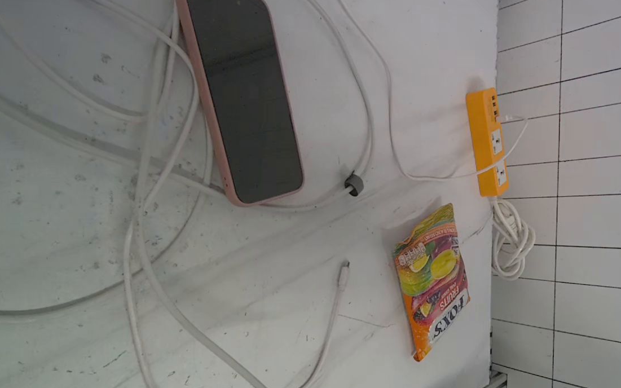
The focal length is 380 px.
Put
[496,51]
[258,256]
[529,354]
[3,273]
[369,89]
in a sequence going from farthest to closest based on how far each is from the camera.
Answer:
[496,51]
[529,354]
[369,89]
[258,256]
[3,273]

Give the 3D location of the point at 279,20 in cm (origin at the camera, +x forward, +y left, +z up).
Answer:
(35.6, 2.1, 13.9)

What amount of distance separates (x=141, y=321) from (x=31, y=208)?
8.8cm

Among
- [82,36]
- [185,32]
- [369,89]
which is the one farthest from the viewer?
[369,89]

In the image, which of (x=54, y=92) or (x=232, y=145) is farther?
(x=232, y=145)

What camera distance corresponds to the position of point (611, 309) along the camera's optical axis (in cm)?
49.8

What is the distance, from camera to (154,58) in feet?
0.964

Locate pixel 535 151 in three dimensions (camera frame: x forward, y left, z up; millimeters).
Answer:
(607, -397, 72)

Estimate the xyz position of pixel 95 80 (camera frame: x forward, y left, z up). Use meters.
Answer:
(0.273, 0.124, 0.062)

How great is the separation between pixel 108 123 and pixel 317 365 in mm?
254

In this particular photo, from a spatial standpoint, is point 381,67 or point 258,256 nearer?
point 258,256

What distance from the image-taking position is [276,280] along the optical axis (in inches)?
13.73

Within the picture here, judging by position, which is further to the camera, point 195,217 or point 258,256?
point 258,256

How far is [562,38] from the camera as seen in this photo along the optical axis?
1.930 feet

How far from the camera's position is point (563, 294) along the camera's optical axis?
0.554 m

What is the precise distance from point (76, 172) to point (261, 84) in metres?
0.135

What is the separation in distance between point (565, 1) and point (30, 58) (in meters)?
0.714

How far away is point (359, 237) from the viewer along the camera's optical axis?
0.415m

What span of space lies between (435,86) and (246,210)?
12.76 inches

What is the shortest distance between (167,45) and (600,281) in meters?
0.635

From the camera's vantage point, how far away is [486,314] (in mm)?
610

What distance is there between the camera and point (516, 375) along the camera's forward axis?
1.988ft

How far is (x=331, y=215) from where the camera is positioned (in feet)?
1.282
